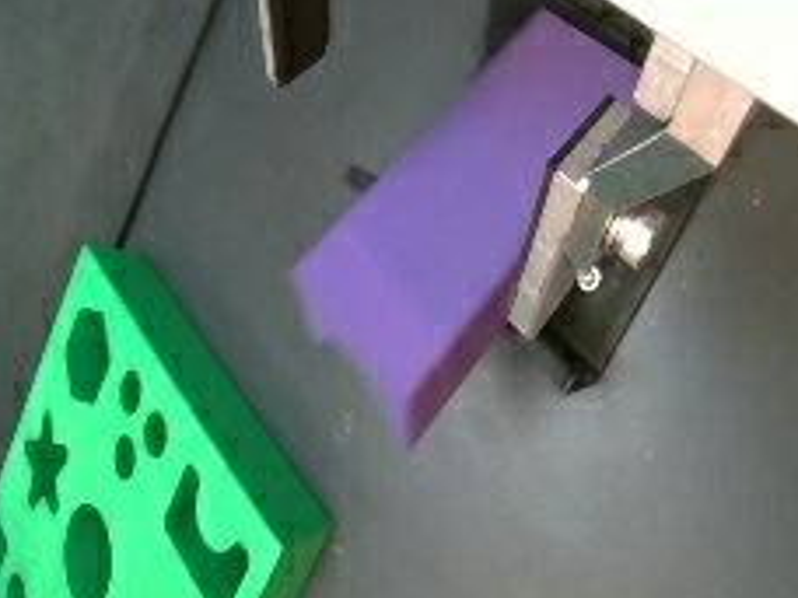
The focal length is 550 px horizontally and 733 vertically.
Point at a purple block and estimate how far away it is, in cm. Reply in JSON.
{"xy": [418, 281], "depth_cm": 19.4}
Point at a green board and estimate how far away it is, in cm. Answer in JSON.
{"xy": [145, 543], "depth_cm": 33.7}
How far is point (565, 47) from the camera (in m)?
0.24
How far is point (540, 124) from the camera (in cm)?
22.1
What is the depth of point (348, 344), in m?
0.19
